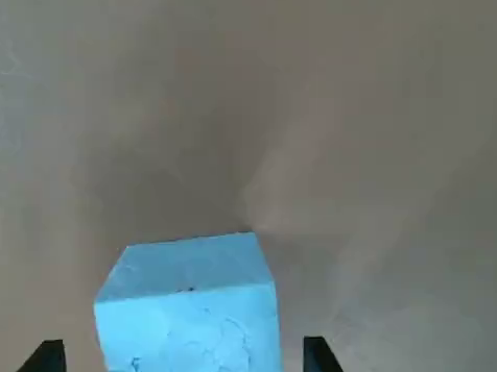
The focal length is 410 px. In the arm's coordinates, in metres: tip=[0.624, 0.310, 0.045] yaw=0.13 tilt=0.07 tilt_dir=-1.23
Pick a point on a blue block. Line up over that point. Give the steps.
Blue block: pixel (194, 364)
Where the gripper would land: (188, 341)
Offset right in the picture: about 0.004 m
Offset up in the picture: about 0.005 m (measured parallel to the ground, though from here the point appears below the landing spot)
Picture right, in the arm's axes = (cos(yaw), sin(yaw)) = (cos(0.13), sin(0.13)) = (0.992, 0.130)
Picture up, in the arm's axes = (-sin(yaw), cos(yaw)) = (-0.130, 0.992)
Move = offset right * picture right + offset up * picture up = 0.004 * (0.992, 0.130) + 0.005 * (-0.130, 0.992) = (0.003, 0.005) m
Goal = tip + move = (0.624, 0.310) + (0.003, 0.005) = (0.627, 0.315) m
Distance to move = sqrt(0.003^2 + 0.005^2) = 0.006 m
Lined up already (within 0.02 m)? 0.006 < 0.02, so yes
